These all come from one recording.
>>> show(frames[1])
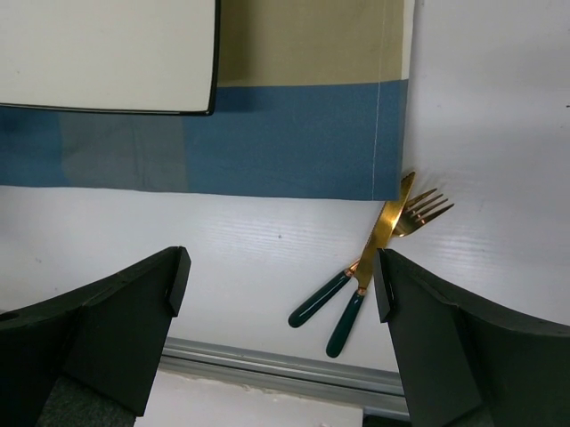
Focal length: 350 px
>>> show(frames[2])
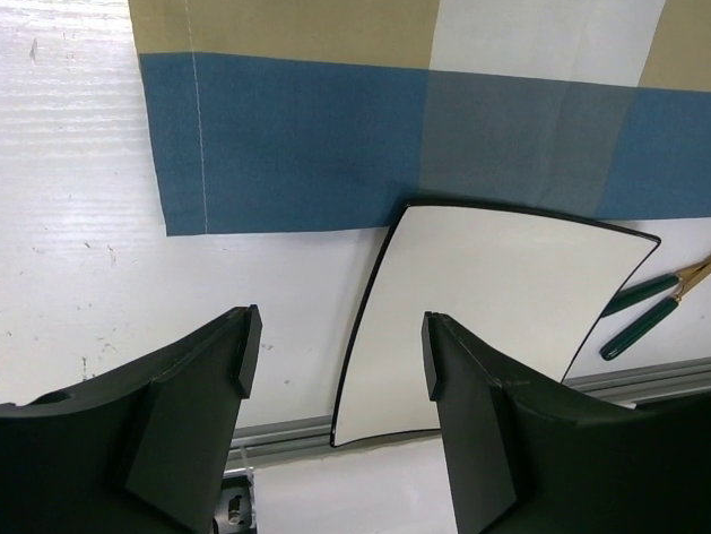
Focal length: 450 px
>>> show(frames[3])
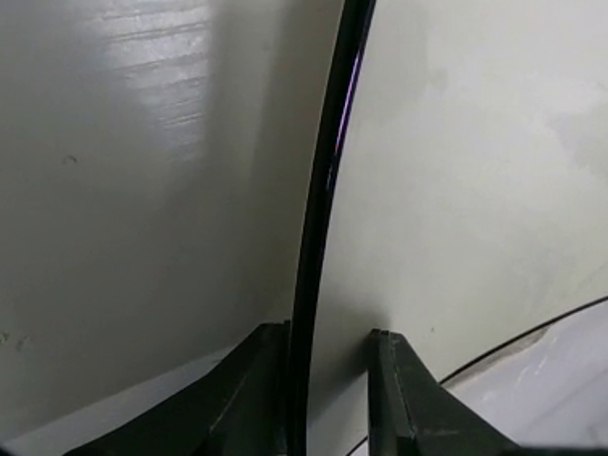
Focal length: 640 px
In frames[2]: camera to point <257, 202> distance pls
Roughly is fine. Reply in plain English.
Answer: It's roughly 26 centimetres from the lens.
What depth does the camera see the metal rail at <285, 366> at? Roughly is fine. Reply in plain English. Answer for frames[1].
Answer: Roughly 37 centimetres from the viewpoint.
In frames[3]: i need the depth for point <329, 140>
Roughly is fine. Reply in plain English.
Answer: Roughly 12 centimetres from the viewpoint.
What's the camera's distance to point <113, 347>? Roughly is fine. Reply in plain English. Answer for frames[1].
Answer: Looks like 9 centimetres.
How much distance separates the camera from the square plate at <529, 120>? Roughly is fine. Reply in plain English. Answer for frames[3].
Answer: About 16 centimetres from the camera.
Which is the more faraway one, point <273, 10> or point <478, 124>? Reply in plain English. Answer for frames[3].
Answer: Farther: point <478, 124>
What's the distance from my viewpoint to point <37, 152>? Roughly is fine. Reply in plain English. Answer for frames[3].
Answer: About 10 centimetres from the camera.
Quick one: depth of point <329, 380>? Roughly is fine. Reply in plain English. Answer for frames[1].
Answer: Maybe 37 centimetres.
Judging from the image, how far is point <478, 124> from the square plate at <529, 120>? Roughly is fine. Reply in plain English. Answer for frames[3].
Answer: I get 2 centimetres.
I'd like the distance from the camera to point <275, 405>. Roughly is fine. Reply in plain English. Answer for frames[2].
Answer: Estimated at 35 centimetres.
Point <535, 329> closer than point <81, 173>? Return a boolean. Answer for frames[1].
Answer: true
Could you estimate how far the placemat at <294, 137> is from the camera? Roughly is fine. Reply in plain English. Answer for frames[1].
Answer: Maybe 28 centimetres.
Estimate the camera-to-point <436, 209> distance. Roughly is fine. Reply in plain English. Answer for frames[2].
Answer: About 27 centimetres.
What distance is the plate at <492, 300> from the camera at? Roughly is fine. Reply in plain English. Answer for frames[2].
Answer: Somewhere near 35 centimetres.
